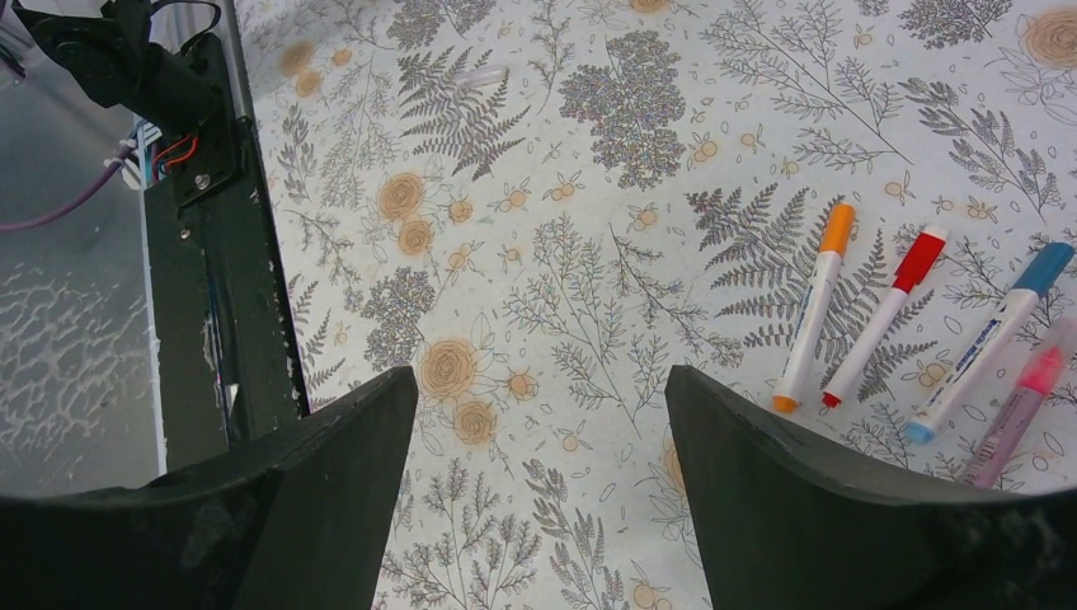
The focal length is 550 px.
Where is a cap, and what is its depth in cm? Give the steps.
Position in the image: (842, 215)
Endpoints: (831, 250), (845, 202)
Apparent size = √((845 - 831)² + (250 - 202)²) = 50 px
True size ≈ 2.9 cm
Depth = focal length · true size / apparent size = 550 · 2.9 / 50 = 31.9 cm
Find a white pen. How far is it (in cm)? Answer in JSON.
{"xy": [1048, 263], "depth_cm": 27.0}
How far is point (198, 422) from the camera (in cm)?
41.2
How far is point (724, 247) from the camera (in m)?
0.332
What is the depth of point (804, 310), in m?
0.300
